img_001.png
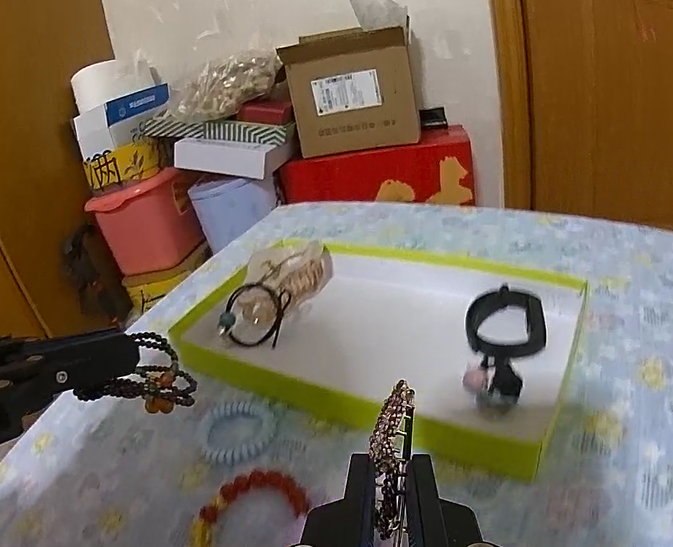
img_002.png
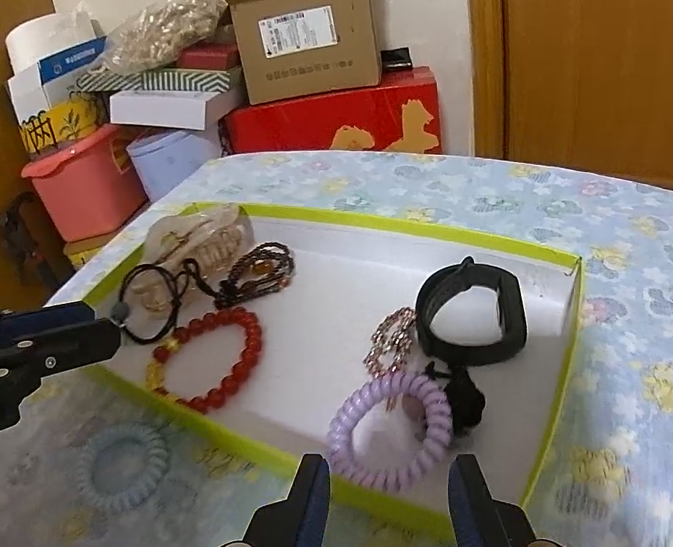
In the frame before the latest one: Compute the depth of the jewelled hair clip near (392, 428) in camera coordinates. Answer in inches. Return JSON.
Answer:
{"answer_in": 5.3}
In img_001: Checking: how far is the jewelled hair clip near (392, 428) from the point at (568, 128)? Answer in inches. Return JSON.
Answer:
{"answer_in": 38.8}
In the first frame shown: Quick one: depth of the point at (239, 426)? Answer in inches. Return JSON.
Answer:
{"answer_in": 10.6}
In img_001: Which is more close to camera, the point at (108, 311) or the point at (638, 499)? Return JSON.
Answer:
{"answer": "point at (638, 499)"}
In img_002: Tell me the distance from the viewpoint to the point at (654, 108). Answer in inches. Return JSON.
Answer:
{"answer_in": 30.5}
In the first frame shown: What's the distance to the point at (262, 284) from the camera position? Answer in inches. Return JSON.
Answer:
{"answer_in": 13.6}
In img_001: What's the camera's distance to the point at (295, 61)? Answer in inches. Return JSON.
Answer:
{"answer_in": 32.0}
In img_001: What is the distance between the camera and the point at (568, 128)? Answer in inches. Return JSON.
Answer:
{"answer_in": 34.9}
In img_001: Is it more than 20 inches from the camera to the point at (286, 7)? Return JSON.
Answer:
{"answer": true}
